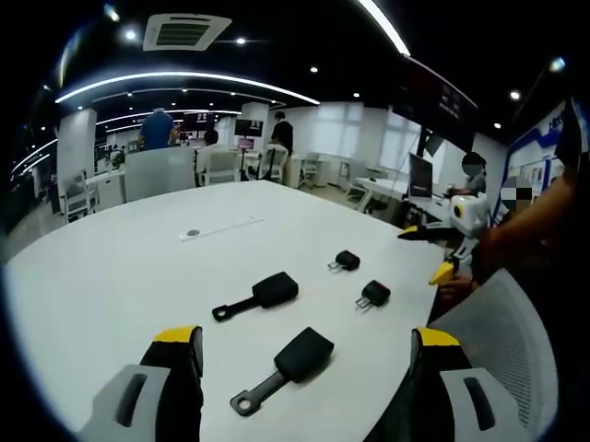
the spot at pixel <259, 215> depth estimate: 688 mm
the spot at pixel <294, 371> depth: 196 mm
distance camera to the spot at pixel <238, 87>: 3644 mm
